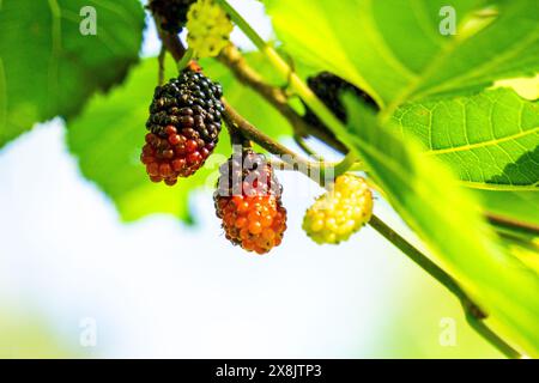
Q: I'd like to know the distance between the green leaf at (126,133) and the branch at (376,223). [mm]
A: 147 mm
Q: Planning a pinch grasp on the orange unripe mulberry at (250,202): how wide is it? [mm]
A: 13 mm
Q: Which has the larger distance to the camera, the orange unripe mulberry at (250,202) or the green leaf at (126,133)?
A: the green leaf
Q: Measure the width of the ripe dark mulberry at (182,127) from the image. [mm]
A: 14 mm
Q: For a 100 mm opening, is the green leaf at (126,133) narrow enough? (yes/no)
A: yes
Q: If you stretched a string from the ripe dark mulberry at (182,127) straight to the orange unripe mulberry at (250,202), how long would it be? [mm]
A: 21 mm
Q: The ripe dark mulberry at (182,127) length? [mm]
A: 23 mm
Q: I need the length of the orange unripe mulberry at (250,202). [mm]
A: 20 mm
